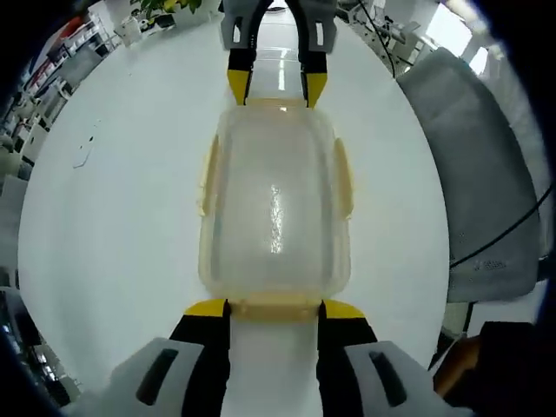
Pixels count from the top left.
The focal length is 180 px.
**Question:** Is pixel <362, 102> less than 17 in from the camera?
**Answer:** yes

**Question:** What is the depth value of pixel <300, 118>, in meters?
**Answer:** It's 0.162 m away.

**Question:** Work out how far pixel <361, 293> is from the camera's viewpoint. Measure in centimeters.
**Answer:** The depth is 15.3 cm.

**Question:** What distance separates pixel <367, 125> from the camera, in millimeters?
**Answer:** Roughly 202 mm from the viewpoint.

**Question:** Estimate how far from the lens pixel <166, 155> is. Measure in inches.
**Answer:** I'd say 7.2 in.

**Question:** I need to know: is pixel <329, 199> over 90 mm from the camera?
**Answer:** yes

